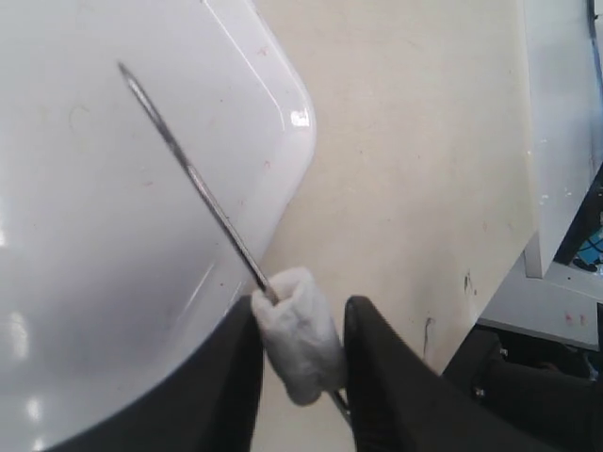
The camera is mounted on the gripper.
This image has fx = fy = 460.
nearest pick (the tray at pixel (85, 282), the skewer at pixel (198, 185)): tray
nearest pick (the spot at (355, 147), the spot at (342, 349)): spot at (342, 349)
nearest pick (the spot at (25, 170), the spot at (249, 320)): spot at (249, 320)
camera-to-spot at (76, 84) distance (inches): 6.3
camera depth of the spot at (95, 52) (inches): 6.5
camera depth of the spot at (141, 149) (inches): 7.0
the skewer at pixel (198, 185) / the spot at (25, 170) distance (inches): 2.7
